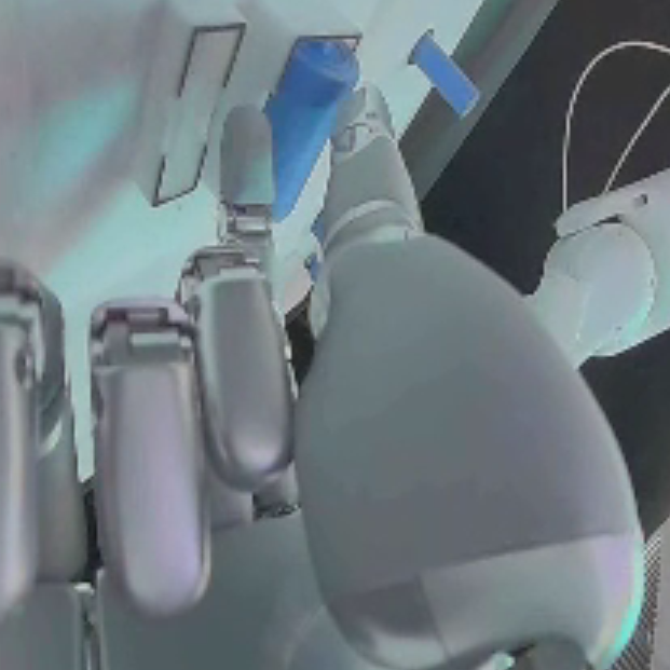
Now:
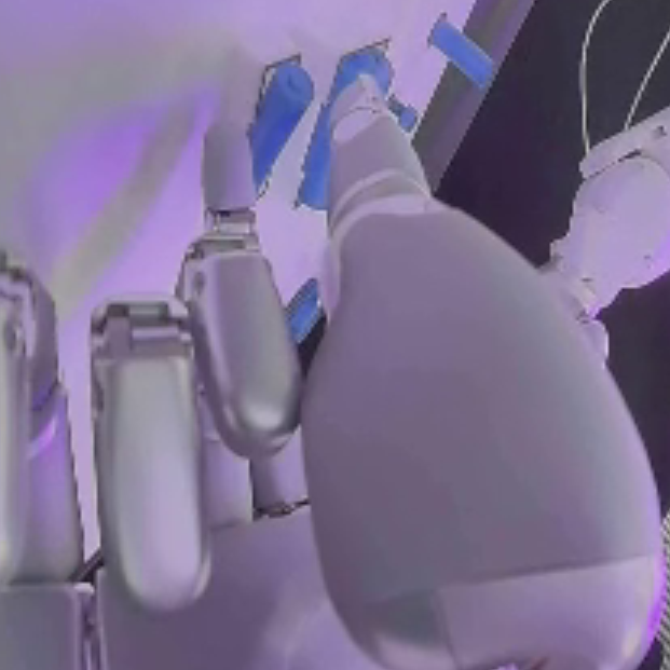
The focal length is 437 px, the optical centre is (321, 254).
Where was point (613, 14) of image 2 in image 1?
[604, 72]
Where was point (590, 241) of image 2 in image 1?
[559, 304]
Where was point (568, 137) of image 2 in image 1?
[544, 194]
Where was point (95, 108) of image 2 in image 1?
out of view
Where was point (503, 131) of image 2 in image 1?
[480, 176]
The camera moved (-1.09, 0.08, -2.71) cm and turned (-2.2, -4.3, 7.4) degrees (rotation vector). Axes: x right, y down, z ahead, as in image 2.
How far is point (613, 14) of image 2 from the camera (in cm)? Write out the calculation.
In image 1: (604, 72)
Lens distortion: too large to triangulate
Depth by eye ≈ 56.8 cm
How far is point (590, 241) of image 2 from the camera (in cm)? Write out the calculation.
In image 1: (559, 304)
Lens distortion: too large to triangulate
Depth by eye ≈ 32.9 cm
